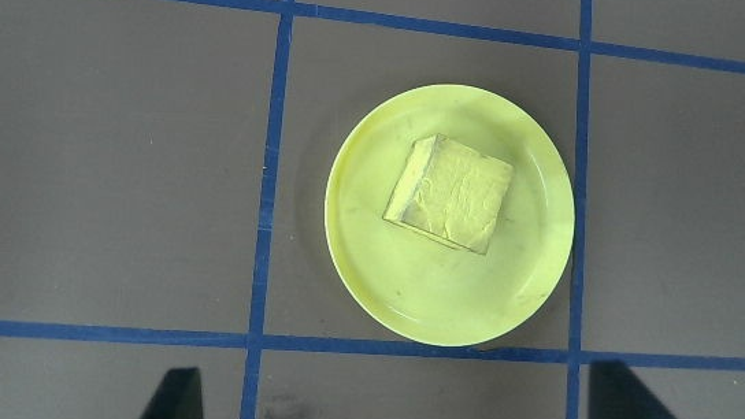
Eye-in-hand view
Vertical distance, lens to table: 17.7 inches
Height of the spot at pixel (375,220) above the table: 0.0 inches
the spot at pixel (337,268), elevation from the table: 0.8 inches
